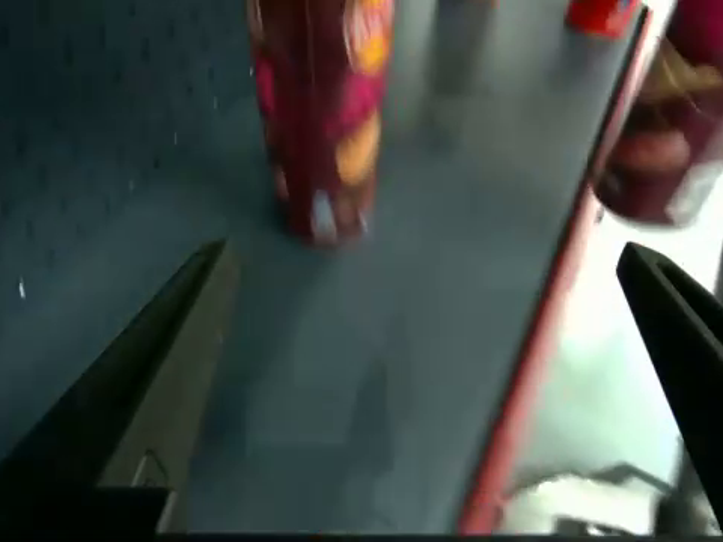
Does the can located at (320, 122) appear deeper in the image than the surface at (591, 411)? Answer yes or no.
No
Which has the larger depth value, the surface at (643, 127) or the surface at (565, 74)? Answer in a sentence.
The surface at (565, 74) is further away.
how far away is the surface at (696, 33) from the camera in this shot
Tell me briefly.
Around 0.217 meters.
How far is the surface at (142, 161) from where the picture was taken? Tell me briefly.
Looks like 0.364 meters.
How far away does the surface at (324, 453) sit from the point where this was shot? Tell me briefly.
Looks like 0.274 meters.
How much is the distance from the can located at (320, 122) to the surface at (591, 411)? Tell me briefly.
Roughly 1.253 meters.
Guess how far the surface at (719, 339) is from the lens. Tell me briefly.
Approximately 0.091 meters.
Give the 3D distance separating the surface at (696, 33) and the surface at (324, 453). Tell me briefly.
Just about 0.278 meters.
